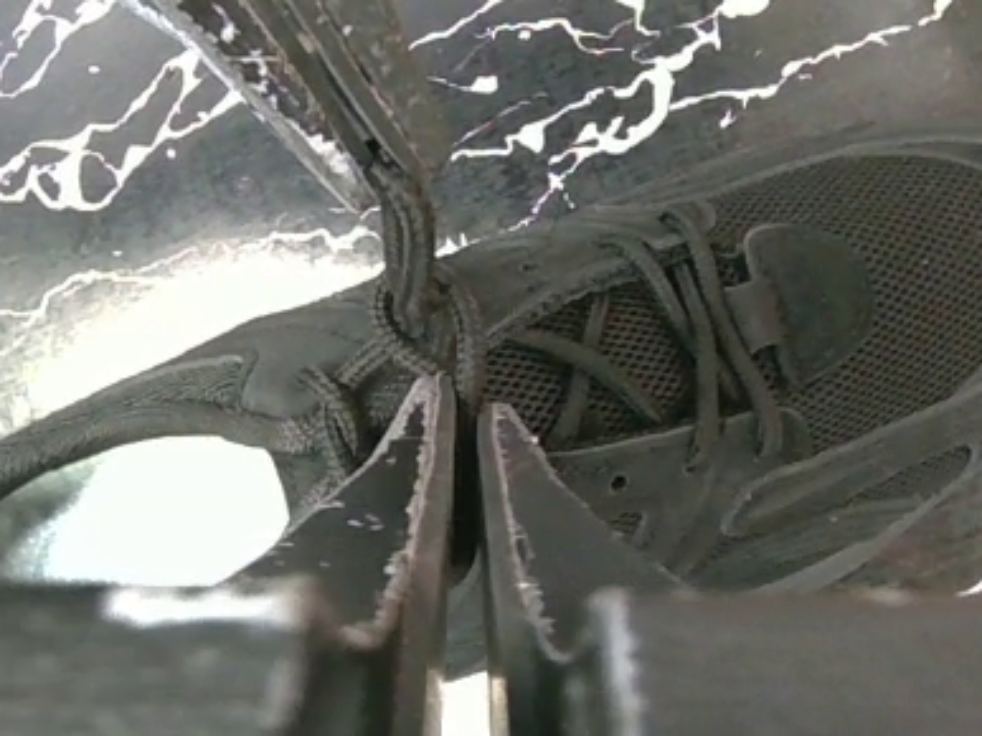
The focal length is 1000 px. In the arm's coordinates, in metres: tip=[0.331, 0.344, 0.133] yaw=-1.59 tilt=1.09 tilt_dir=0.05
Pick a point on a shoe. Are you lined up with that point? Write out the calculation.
Shoe: at (762, 359)
Where the gripper would land, going straight down: (465, 424)
Error right in the picture ≈ 0.051 m
Error up in the picture ≈ 0.015 m
Picture right, in the arm's axes = (cos(yaw), sin(yaw)) = (cos(-1.59), sin(-1.59)) = (-0.019, -1.000)
Picture up, in the arm's axes = (-sin(yaw), cos(yaw)) = (1.000, -0.019)
Move = error right × picture right + error up × picture up = 0.051 × (-0.019, -1.000) + 0.015 × (1.000, -0.019) = (0.014, -0.051) m
Goal = tip + move = (0.331, 0.344) + (0.014, -0.051) = (0.345, 0.293) m
Distance to move = √(0.014² + (-0.051)²) = 0.053 m
Lined up (within 0.02 m)? 0.053 ≥ 0.02, so no
